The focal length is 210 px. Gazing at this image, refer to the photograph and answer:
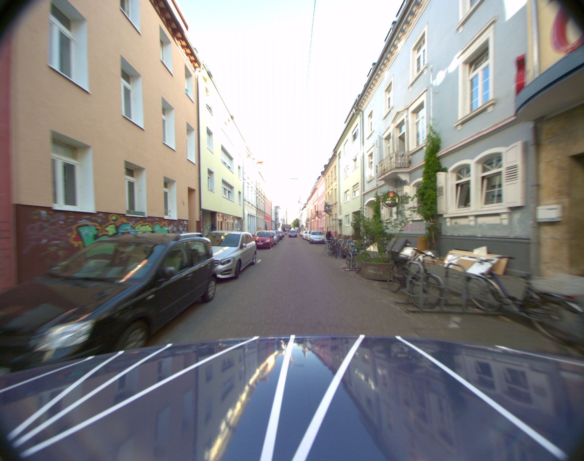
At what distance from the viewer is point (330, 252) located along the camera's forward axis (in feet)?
40.2

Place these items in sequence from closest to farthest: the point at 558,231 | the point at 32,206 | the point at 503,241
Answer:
the point at 32,206 < the point at 558,231 < the point at 503,241

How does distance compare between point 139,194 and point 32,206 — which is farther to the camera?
point 139,194

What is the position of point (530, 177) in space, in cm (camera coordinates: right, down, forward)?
(614, -142, 531)

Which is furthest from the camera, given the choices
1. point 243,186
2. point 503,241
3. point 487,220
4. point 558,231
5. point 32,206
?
point 243,186

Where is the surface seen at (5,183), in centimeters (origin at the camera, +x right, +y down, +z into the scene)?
(-568, -97, 406)

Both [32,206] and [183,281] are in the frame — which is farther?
[32,206]

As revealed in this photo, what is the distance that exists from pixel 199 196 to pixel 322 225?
32346mm

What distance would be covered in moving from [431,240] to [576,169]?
4.50 metres

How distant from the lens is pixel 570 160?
177 inches

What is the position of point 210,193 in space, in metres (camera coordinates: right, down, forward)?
(-5.58, -2.66, 13.82)

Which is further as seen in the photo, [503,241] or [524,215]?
[503,241]

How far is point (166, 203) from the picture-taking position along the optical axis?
31.3 ft

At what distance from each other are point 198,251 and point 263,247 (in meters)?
12.4

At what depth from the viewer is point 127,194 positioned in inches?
298

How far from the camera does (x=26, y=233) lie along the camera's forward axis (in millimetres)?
4253

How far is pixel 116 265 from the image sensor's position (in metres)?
3.01

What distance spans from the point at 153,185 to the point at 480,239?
12.0 meters

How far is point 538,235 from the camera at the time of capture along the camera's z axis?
5051 millimetres

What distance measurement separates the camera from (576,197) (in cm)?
451

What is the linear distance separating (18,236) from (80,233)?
1211 mm

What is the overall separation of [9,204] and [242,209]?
18525 millimetres

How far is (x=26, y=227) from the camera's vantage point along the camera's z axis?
4.27m
